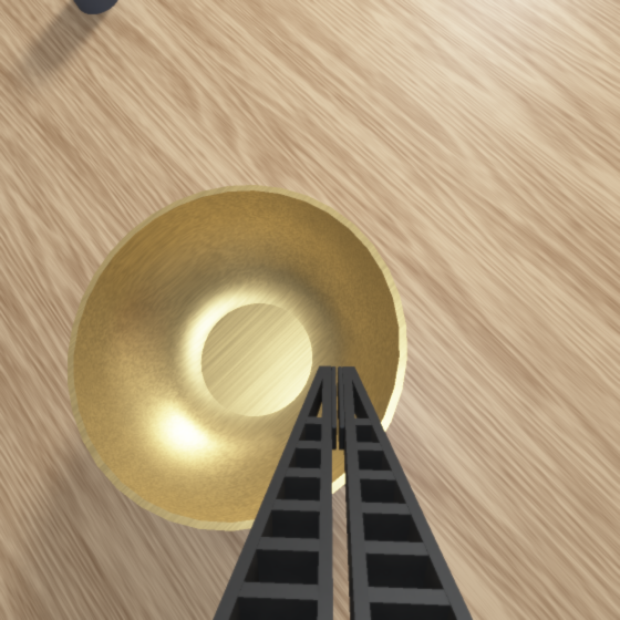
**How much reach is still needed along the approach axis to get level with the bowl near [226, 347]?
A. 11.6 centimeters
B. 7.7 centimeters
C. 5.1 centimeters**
B

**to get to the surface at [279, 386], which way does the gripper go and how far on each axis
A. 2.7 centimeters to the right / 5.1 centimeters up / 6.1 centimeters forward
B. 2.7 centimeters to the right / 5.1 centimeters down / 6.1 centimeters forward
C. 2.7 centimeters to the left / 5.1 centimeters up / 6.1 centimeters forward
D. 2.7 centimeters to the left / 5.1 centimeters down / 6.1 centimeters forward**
D

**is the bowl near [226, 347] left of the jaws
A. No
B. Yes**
B

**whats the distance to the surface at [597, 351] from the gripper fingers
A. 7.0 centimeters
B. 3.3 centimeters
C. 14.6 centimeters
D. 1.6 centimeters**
C

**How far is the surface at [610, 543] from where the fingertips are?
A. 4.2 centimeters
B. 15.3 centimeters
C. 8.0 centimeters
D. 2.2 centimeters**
B

